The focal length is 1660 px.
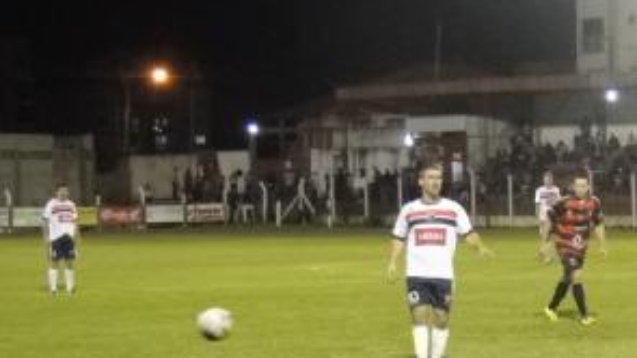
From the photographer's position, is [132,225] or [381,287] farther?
[132,225]

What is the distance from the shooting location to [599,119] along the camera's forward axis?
79585 mm

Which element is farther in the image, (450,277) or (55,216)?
(55,216)

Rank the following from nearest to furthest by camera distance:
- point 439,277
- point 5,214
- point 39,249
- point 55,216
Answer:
point 439,277, point 55,216, point 39,249, point 5,214

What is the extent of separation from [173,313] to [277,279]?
380 inches

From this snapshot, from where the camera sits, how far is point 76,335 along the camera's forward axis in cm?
2309

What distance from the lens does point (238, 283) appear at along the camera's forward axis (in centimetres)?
3471

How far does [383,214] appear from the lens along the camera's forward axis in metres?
77.7

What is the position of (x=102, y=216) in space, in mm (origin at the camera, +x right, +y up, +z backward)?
(-10215, -1779, -78922)

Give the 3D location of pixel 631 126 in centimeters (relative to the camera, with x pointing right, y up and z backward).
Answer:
(1489, 251, -7850)

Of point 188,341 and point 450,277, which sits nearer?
point 450,277

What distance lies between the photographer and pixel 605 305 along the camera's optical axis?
88.5ft

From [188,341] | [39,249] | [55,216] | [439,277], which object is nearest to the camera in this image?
[439,277]

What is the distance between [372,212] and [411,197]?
2.39 m

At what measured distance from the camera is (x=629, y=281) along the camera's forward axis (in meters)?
33.2

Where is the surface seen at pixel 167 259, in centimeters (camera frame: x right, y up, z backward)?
(-420, -225, -4638)

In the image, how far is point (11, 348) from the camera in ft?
70.3

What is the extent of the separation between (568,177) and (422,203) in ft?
184

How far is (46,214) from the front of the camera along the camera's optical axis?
107 ft

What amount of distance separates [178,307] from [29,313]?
246cm

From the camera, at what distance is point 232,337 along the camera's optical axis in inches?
874

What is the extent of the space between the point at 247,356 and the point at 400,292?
37.0 ft

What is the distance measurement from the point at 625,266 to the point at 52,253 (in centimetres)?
1406
